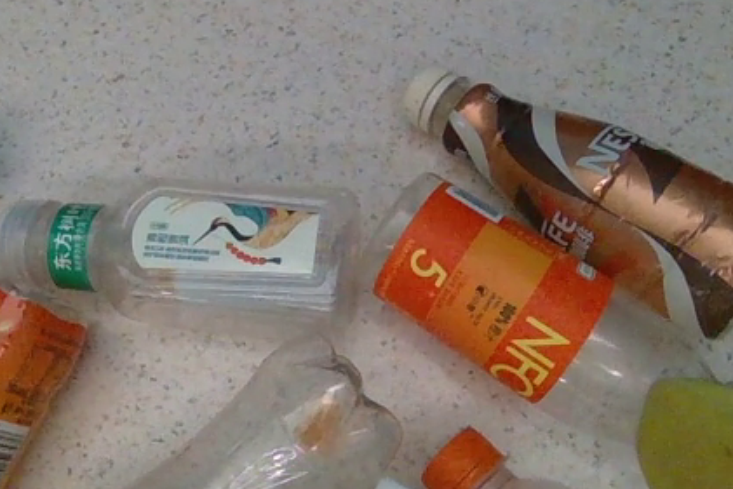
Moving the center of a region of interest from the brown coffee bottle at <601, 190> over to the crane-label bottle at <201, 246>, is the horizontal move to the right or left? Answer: Left
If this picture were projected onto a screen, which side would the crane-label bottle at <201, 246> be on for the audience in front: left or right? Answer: Left
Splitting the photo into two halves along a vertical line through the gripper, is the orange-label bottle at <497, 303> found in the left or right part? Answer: Right
